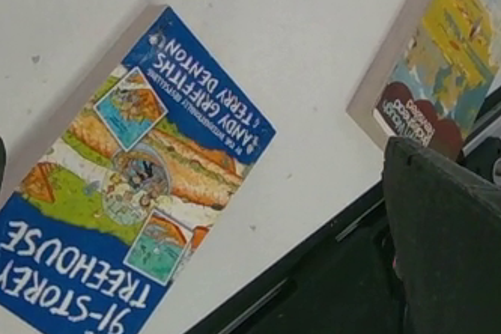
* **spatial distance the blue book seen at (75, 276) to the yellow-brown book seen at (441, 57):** 36.6 centimetres
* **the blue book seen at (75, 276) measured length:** 19.5 centimetres
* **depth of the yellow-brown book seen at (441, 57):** 57.5 centimetres
